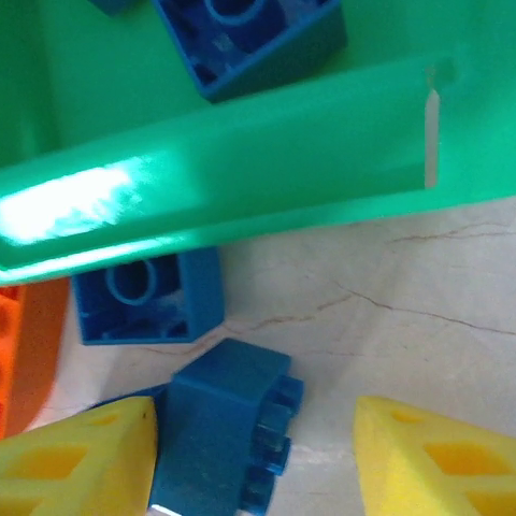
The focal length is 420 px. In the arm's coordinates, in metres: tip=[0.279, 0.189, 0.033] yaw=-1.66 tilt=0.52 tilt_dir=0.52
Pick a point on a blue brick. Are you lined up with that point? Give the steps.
Blue brick: pixel (165, 300)
Where the gripper would land: (254, 418)
Error right in the picture ≈ -0.026 m
Error up in the picture ≈ 0.025 m
Picture right, in the arm's axes = (cos(yaw), sin(yaw)) = (cos(-1.66), sin(-1.66)) = (-0.089, -0.996)
Picture up, in the arm's axes = (-sin(yaw), cos(yaw)) = (0.996, -0.089)
Move = error right · picture right + error up · picture up = -0.026 · (-0.089, -0.996) + 0.025 · (0.996, -0.089) = (0.027, 0.024) m
Goal = tip + move = (0.279, 0.189) + (0.027, 0.024) = (0.306, 0.213) m
Length of the move = √(0.027² + 0.024²) = 0.036 m
Lined up (within 0.02 m)? 0.036 ≥ 0.02, so no
